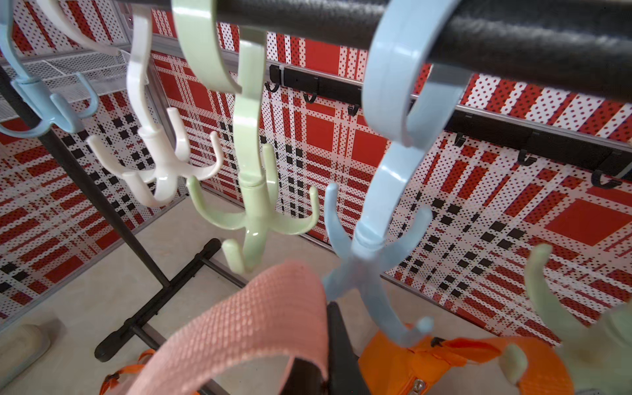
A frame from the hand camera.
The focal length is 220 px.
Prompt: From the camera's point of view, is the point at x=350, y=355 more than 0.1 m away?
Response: No.

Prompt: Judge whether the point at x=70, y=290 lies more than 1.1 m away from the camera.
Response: No.

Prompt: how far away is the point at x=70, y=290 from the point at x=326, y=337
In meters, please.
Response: Roughly 0.797 m.

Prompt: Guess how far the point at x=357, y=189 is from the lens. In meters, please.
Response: Roughly 0.541 m.

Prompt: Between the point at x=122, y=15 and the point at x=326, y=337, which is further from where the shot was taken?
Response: The point at x=122, y=15.

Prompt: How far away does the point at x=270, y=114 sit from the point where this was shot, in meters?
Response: Roughly 0.528 m.

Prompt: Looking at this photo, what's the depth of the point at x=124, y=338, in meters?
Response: Roughly 0.472 m.

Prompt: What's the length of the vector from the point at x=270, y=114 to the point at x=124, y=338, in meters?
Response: Roughly 0.556 m.

